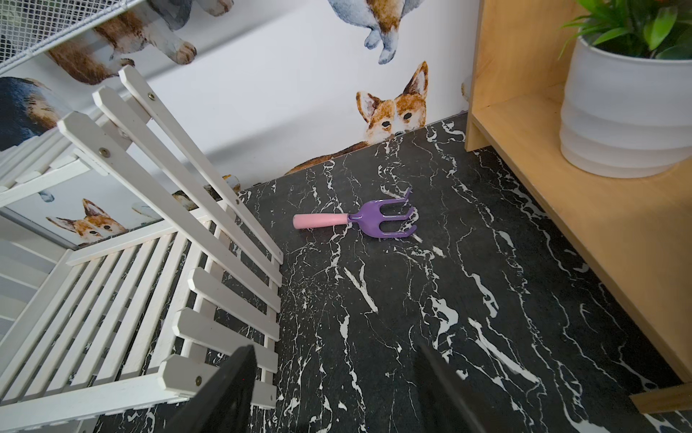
- estimated depth of point column 169, row 132: 9.3 inches
- measured distance point column 69, row 44 to point column 161, row 51: 5.3 inches
- point column 161, row 51 depth (from camera): 16.1 inches
- measured depth of point column 475, row 356: 10.3 inches
- measured depth of point column 69, row 44: 15.3 inches
